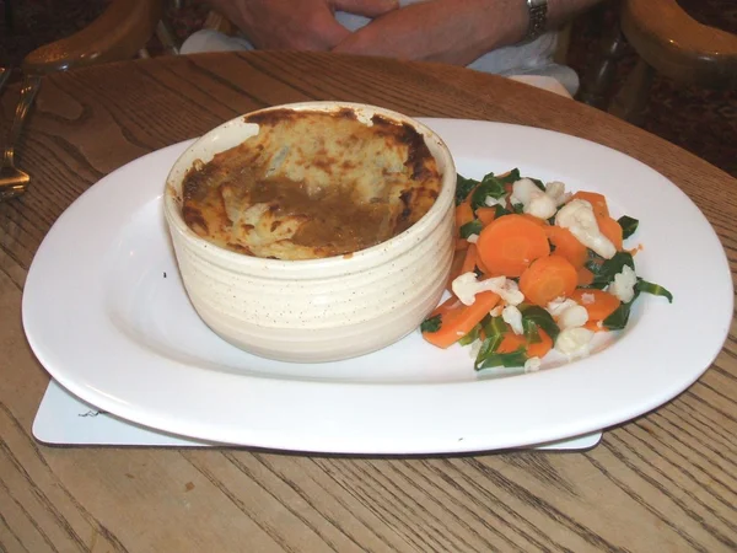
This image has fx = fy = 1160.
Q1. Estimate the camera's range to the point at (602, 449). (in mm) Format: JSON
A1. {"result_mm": 490}

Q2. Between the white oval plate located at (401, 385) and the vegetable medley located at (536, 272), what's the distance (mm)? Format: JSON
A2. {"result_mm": 92}

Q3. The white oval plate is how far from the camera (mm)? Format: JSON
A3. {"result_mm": 486}

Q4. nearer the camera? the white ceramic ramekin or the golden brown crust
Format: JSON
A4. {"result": "white ceramic ramekin"}

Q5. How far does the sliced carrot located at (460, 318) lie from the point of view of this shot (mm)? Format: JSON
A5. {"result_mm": 534}

